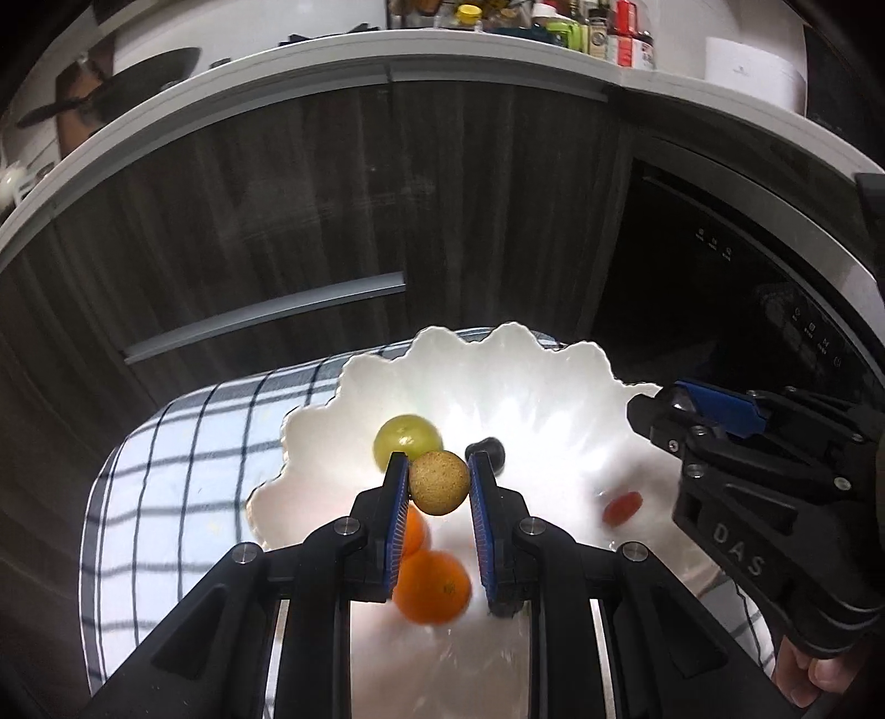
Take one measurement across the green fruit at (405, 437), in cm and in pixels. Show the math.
Physical size ≈ 4.4 cm
Edge pixels: (372, 450), (435, 427)
Size in the image = √((435 − 372)² + (450 − 427)²) = 67 px
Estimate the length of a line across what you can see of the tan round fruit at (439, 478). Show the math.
Physical size ≈ 2.3 cm
Edge pixels: (439, 451), (439, 516)
Size in the image = 516 − 451 = 65 px
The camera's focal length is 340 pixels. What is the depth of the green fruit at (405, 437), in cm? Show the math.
Distance from the camera = focal length × physical size / size in the image = 340 × 4.4 / 67 = 22.3 cm
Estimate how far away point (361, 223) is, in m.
0.46
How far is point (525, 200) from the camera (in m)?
0.49
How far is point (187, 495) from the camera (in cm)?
22.6
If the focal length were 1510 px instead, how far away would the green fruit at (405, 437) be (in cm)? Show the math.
Distance from the camera = focal length × physical size / size in the image = 1510 × 4.4 / 67 = 99.2 cm
